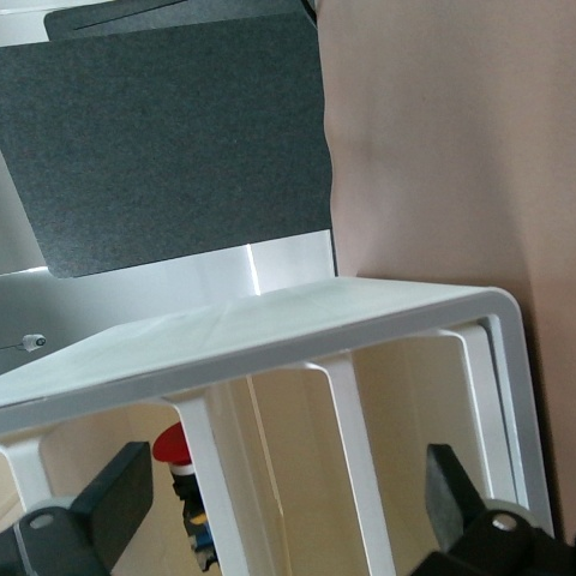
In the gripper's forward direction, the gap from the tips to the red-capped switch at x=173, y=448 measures 76 mm.
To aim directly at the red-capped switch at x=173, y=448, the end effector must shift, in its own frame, down.
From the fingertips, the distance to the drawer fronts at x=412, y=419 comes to 117 mm.
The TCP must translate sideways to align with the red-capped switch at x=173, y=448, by 66 mm to the left.
